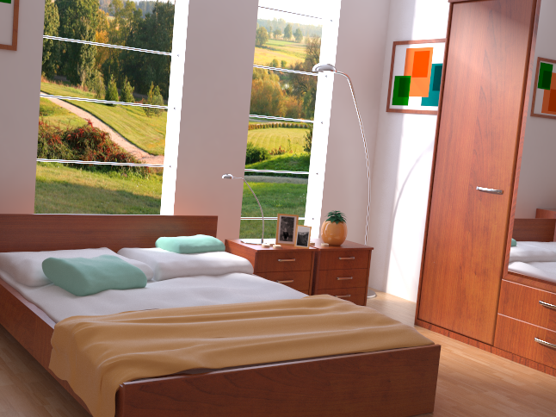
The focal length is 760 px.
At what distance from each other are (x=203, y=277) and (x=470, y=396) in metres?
1.50

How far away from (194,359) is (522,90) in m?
2.48

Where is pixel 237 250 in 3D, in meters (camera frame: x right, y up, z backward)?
(-0.24, -0.25, -4.64)

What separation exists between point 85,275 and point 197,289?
1.85 feet

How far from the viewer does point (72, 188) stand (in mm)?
6671

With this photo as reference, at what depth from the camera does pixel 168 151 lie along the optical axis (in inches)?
197

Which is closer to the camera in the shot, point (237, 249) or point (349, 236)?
point (237, 249)

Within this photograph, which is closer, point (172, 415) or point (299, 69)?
point (172, 415)

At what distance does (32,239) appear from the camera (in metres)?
4.18

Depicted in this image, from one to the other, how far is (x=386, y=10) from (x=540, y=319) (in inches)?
106

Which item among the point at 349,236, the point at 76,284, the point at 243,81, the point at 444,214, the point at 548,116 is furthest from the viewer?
the point at 349,236

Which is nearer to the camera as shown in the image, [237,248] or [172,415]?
[172,415]

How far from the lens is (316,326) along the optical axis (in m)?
3.24

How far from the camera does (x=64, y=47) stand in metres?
6.47

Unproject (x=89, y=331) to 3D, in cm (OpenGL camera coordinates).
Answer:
(-70, -46, -283)

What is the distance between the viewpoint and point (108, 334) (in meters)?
2.84

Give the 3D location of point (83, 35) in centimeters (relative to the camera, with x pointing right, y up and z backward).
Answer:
(-167, 148, -654)

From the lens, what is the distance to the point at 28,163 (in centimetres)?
436

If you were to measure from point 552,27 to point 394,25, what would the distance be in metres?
1.81

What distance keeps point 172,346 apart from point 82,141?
424 centimetres

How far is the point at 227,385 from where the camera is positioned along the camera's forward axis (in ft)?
8.69

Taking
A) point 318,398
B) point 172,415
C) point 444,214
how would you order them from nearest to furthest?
1. point 172,415
2. point 318,398
3. point 444,214

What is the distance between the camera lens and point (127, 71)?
6.77m
